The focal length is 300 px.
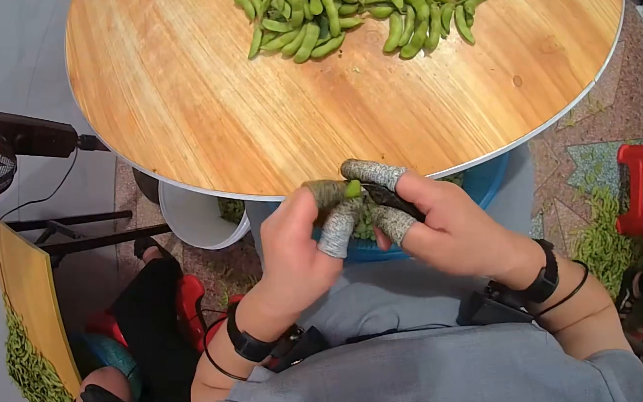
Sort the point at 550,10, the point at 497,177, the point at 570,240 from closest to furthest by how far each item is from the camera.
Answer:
1. the point at 550,10
2. the point at 497,177
3. the point at 570,240

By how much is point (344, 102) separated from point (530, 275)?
0.238 meters

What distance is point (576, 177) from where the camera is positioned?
2.921 feet

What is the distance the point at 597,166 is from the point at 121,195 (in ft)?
7.264

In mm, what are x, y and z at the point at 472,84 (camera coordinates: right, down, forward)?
(152, -117, 261)

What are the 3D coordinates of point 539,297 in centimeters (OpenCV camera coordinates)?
(19.8, 9.6, 21.5)

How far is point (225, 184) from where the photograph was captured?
0.318m

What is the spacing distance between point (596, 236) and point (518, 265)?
117.4 centimetres

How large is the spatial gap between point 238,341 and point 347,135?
23.5 cm

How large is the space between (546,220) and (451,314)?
975 mm

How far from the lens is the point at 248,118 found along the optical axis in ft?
1.013

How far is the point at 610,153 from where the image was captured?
0.830 m

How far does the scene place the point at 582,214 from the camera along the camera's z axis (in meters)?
0.881

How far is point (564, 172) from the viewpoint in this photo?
902mm

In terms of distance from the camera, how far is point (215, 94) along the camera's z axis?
31.4 centimetres

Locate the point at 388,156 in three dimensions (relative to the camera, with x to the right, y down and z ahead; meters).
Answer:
(0.064, -0.043, 0.285)

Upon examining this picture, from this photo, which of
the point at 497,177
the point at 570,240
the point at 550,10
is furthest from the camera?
the point at 570,240

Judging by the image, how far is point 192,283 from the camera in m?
1.184

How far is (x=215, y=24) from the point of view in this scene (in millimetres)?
311

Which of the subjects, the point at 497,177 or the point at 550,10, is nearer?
the point at 550,10

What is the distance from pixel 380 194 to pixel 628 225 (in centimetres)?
140.2

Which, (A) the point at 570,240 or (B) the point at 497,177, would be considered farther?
(A) the point at 570,240

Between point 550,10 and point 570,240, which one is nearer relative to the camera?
point 550,10
